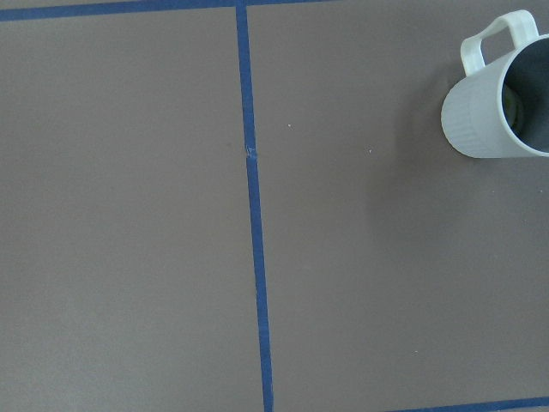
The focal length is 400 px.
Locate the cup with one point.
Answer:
[496, 97]

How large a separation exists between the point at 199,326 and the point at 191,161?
15.4 centimetres

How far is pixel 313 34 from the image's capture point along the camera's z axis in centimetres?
36.0

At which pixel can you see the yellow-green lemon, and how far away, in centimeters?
[512, 101], 36.7 centimeters

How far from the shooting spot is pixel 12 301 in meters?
0.37

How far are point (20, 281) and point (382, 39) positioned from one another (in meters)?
0.40

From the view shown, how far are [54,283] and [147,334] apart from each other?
0.10 metres

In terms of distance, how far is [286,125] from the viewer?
36.5cm

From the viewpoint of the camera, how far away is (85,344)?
1.225 ft

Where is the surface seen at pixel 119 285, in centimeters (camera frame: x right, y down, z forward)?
(-14.4, 7.2, 37.1)

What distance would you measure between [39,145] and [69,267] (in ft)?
0.37

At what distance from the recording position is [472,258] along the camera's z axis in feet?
1.24

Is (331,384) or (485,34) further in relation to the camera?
(331,384)

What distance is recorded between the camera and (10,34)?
1.155ft

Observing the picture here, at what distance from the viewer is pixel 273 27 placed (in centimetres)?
35.9

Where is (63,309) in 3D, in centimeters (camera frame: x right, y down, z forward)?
(-19.6, 9.4, 37.1)

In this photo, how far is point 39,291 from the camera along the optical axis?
0.37m

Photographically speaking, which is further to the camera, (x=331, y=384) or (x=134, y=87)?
(x=331, y=384)
